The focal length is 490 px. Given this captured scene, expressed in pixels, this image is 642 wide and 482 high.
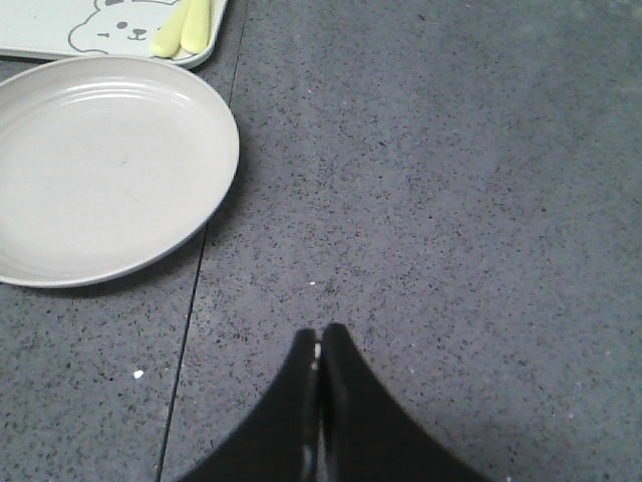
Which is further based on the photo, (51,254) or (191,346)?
(51,254)

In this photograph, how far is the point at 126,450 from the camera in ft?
0.83

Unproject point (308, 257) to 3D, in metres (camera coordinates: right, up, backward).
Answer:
(-0.006, -0.018, -0.321)

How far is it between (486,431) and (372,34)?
35.2cm

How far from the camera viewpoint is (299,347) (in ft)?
0.33

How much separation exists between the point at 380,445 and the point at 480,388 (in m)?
0.23

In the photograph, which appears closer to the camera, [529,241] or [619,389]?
[619,389]

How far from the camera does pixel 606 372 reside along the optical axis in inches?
11.37

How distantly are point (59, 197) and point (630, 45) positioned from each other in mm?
516

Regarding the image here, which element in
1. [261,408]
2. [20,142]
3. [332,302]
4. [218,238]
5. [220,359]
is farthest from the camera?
[20,142]

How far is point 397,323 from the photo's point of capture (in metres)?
0.30

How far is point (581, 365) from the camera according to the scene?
0.953 ft

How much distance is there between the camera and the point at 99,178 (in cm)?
34.8

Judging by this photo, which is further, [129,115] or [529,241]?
[129,115]

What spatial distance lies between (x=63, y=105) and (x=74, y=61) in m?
0.04

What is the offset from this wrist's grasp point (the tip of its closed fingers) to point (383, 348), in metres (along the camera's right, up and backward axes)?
(0.036, -0.038, -0.172)

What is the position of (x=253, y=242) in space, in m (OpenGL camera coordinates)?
(-0.042, -0.009, -0.325)

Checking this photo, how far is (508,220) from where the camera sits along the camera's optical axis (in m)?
0.35

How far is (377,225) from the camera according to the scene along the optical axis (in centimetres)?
33.9

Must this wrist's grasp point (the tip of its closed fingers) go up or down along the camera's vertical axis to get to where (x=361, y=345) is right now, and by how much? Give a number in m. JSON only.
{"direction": "down", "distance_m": 0.036}

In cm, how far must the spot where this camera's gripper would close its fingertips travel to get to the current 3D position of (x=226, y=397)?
17.1

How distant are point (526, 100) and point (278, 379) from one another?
40.3 centimetres

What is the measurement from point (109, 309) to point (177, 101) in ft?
0.56

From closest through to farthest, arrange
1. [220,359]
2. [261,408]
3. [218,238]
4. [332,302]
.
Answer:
[261,408] → [220,359] → [332,302] → [218,238]

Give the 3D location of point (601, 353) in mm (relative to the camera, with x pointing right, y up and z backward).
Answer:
(168, -74, -295)

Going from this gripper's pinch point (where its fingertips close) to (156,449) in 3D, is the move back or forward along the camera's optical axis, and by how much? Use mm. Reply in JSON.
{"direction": "forward", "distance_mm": 136}

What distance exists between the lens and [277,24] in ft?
1.52
